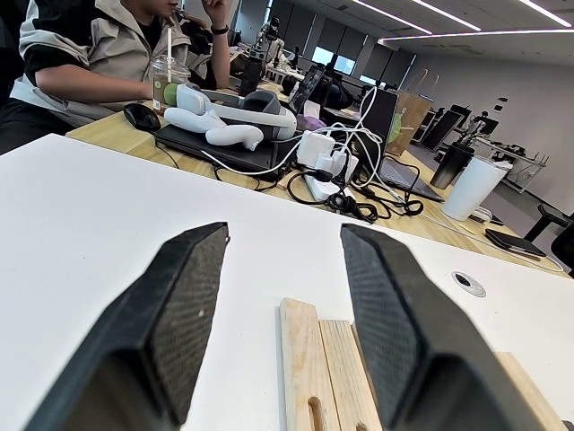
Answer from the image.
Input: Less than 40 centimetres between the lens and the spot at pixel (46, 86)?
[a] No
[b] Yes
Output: a
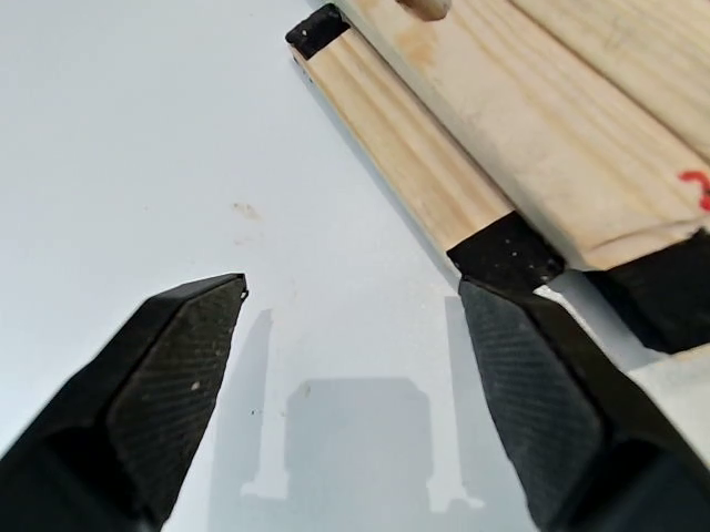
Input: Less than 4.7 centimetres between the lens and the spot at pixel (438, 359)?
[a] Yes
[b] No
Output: b
